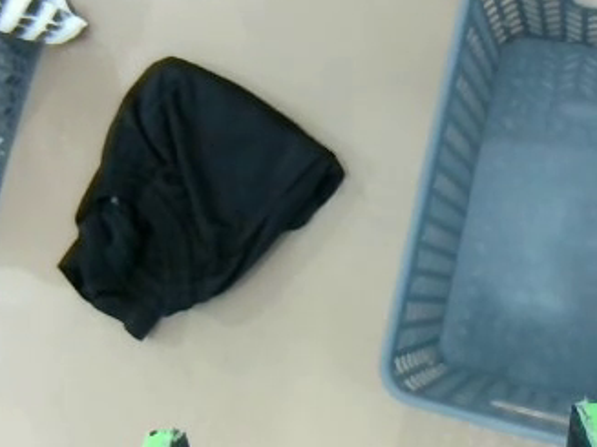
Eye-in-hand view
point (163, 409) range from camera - 24.2 in
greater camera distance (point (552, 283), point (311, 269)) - point (311, 269)
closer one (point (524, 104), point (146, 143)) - point (524, 104)
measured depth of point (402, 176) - 21.4 in
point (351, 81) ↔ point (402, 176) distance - 3.9 in
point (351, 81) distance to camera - 22.5 in
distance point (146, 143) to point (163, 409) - 9.9 in
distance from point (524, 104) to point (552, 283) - 5.7 in
